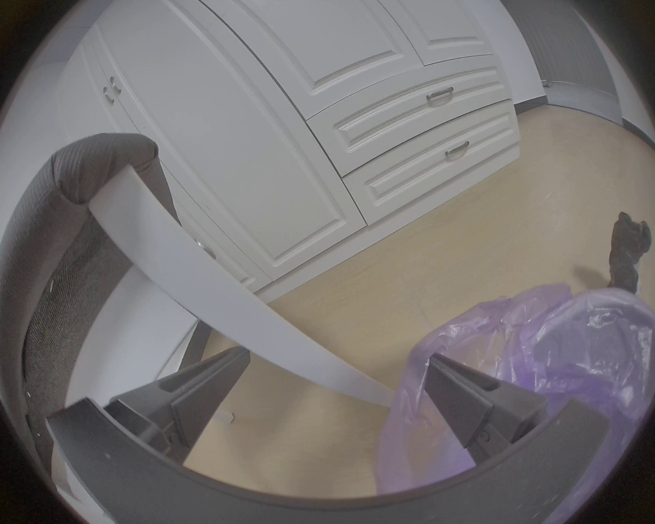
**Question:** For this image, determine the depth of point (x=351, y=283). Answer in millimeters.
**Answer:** approximately 551 mm

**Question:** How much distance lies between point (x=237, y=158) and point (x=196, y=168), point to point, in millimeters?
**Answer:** approximately 134 mm

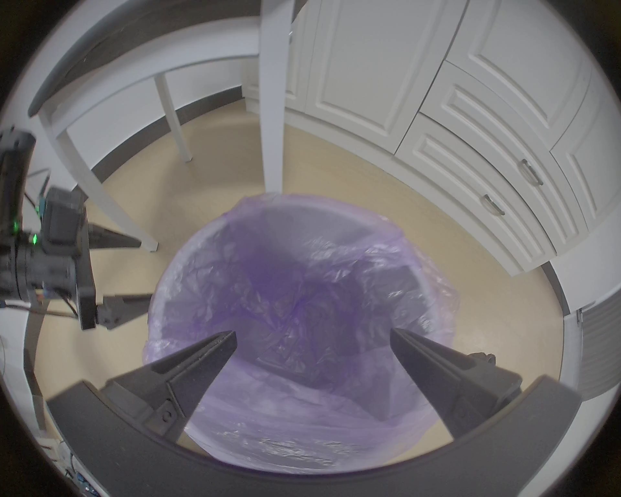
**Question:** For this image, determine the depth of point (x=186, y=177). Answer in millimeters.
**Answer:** approximately 458 mm

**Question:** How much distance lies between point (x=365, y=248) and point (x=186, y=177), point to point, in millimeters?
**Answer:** approximately 609 mm

